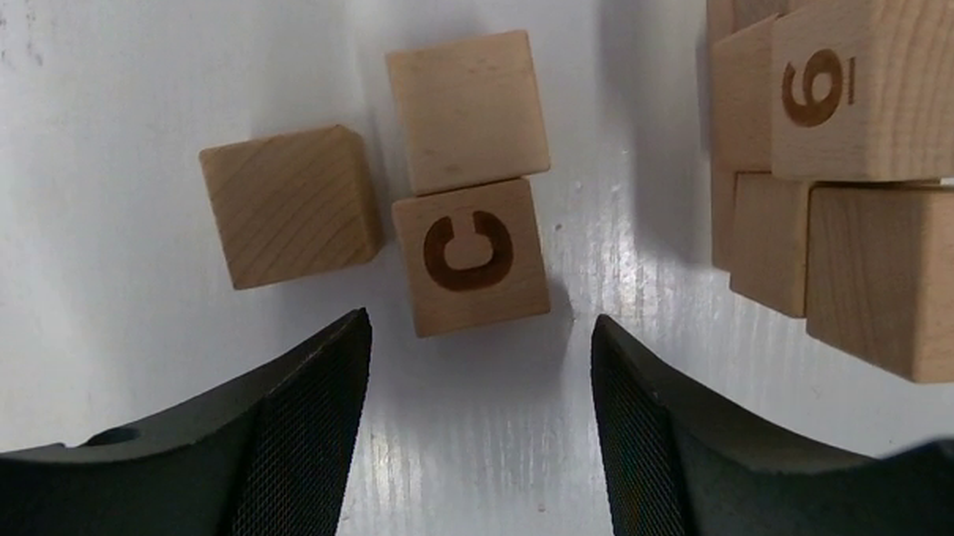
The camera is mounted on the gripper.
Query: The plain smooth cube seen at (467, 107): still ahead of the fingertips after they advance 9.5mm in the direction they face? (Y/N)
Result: Y.
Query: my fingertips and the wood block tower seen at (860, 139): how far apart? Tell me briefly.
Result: It measures 90mm.
